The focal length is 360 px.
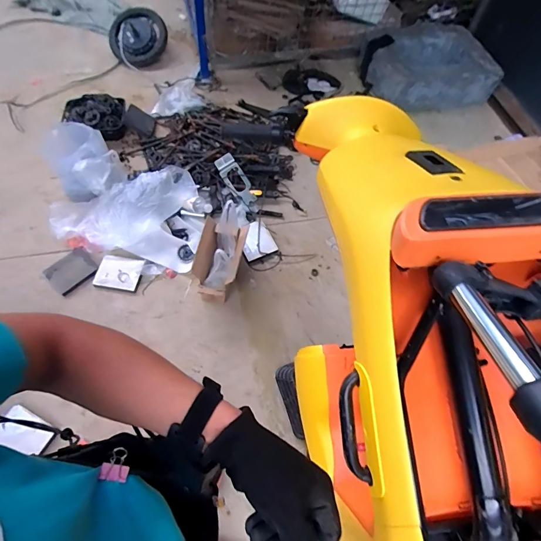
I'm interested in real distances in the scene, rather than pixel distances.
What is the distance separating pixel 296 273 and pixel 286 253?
0.353 feet

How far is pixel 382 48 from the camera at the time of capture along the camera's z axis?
212.1 centimetres

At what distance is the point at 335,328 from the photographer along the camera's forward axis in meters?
1.44

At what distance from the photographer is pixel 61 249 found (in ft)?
5.24

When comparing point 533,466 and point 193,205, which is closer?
point 533,466

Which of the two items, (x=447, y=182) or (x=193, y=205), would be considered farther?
(x=193, y=205)

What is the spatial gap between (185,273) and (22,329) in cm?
125.8

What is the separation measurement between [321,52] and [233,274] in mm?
1849

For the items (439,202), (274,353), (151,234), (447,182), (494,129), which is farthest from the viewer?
(494,129)

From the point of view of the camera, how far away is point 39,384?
13.38 inches

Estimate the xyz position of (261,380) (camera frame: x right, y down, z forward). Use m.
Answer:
(-0.034, 0.416, 1.350)

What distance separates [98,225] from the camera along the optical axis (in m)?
1.59

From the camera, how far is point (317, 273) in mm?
1617

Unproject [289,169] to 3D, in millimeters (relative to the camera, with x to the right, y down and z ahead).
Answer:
(101, -532, 1891)

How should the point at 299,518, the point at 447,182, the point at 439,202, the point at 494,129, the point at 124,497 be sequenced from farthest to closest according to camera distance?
1. the point at 494,129
2. the point at 447,182
3. the point at 439,202
4. the point at 124,497
5. the point at 299,518

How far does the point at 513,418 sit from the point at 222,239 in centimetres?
112.6

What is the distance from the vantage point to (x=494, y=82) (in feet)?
7.27

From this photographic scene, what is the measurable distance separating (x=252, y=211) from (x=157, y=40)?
4.582 feet

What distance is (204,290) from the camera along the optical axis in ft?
4.41

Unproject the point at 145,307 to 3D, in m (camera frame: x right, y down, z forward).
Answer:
(-0.521, 0.156, 1.493)

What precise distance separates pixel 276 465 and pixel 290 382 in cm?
98.5

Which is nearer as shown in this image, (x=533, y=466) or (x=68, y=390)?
(x=68, y=390)

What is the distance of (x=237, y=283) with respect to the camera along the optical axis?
5.126 feet
